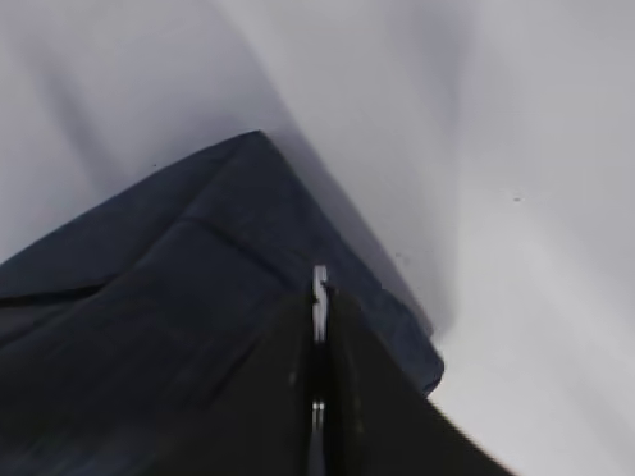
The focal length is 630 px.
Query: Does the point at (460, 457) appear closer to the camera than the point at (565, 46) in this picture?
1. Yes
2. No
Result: 1. Yes
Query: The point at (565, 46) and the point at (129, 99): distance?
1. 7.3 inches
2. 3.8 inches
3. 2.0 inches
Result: 1. 7.3 inches
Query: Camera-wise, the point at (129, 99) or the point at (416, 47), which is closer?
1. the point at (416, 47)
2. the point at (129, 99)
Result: 1. the point at (416, 47)
